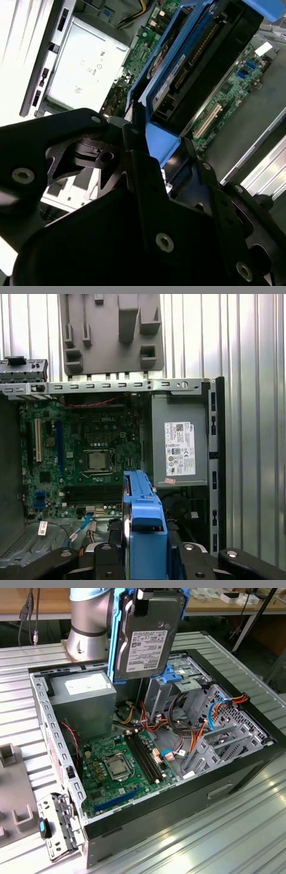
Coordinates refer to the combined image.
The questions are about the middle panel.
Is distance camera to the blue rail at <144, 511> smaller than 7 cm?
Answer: No.
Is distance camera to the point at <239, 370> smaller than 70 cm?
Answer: Yes.
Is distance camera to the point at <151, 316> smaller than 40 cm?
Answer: No.
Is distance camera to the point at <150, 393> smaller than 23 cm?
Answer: No.
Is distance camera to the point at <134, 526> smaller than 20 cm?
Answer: Yes.
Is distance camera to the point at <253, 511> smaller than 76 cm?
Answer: Yes.
